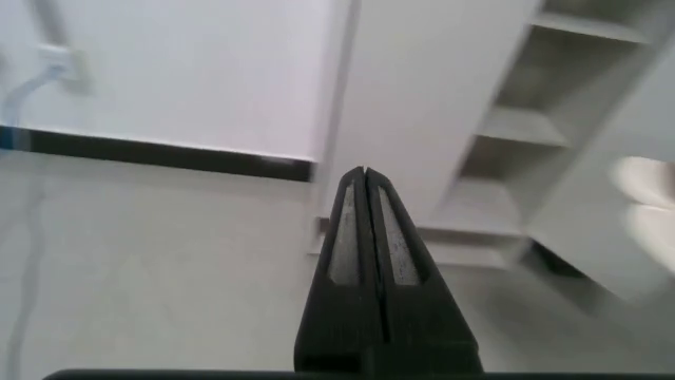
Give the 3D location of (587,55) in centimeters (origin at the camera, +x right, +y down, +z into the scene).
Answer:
(43.3, -23.4, 56.7)

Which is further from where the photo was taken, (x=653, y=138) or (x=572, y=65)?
(x=572, y=65)

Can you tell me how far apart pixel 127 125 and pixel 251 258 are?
1.312ft

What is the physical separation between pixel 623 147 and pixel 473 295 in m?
0.390

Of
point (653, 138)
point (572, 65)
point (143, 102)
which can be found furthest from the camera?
point (143, 102)

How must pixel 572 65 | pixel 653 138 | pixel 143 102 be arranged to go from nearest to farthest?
pixel 653 138 → pixel 572 65 → pixel 143 102

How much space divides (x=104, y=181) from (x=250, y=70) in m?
0.412

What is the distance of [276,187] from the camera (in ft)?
2.713

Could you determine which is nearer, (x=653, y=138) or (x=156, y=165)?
(x=653, y=138)

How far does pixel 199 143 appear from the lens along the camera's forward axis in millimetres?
783

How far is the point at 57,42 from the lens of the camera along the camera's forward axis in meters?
0.629

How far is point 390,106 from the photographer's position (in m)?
0.482

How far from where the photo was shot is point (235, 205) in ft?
2.552

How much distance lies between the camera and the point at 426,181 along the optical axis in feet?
1.915

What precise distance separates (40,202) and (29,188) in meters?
0.050

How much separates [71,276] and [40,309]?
0.215ft

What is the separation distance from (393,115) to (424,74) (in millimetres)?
70

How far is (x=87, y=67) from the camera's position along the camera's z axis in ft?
2.178

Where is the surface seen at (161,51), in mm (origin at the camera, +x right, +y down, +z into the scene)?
(-320, -272, 651)

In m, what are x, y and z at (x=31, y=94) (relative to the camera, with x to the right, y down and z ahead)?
(-0.607, -0.203, 0.698)

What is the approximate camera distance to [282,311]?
2.089 feet

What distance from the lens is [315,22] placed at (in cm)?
62.6
